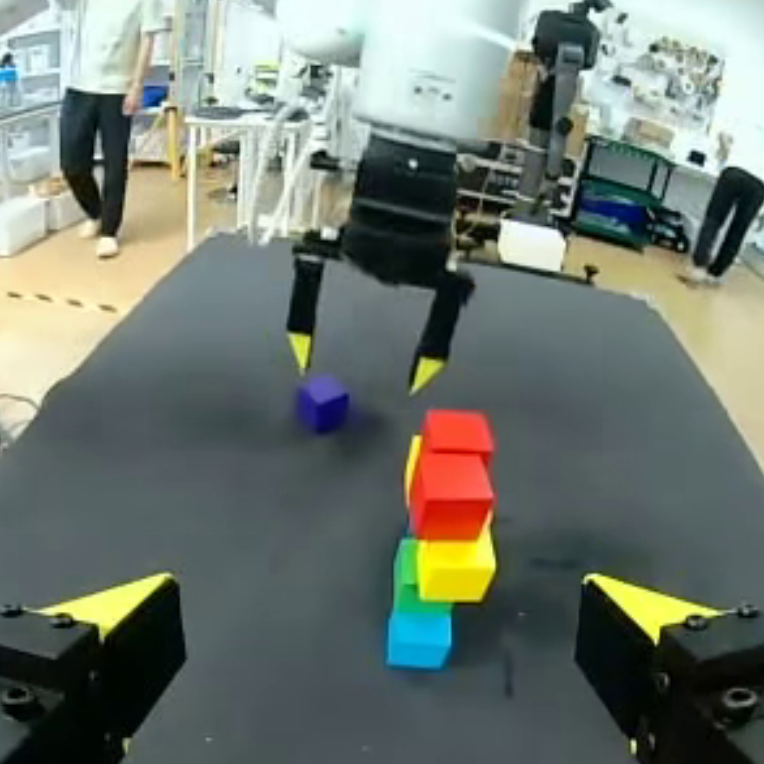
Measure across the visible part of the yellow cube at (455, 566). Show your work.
True size ≈ 3.6 cm
Edge pixels: (418, 574), (495, 559)
Size in pixels = √((495 − 418)² + (574 − 559)²) = 78 px
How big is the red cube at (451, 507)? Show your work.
True size ≈ 3.8 cm
Edge pixels: (448, 539), (457, 456)
Size in pixels = √((457 − 448)² + (539 − 456)²) = 83 px
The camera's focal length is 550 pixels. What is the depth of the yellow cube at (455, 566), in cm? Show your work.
Distance from the camera = focal length × true size ÷ size in pixels = 550 × 3.6 ÷ 78 = 25.4 cm
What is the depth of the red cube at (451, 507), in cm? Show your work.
Distance from the camera = focal length × true size ÷ size in pixels = 550 × 3.8 ÷ 83 = 25.2 cm
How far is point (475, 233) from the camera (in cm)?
314.0
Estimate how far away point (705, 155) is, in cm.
403.5
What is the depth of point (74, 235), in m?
2.651
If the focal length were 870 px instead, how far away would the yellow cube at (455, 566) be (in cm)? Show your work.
Distance from the camera = focal length × true size ÷ size in pixels = 870 × 3.6 ÷ 78 = 40.2 cm
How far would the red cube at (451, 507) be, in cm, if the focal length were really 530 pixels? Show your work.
Distance from the camera = focal length × true size ÷ size in pixels = 530 × 3.8 ÷ 83 = 24.3 cm
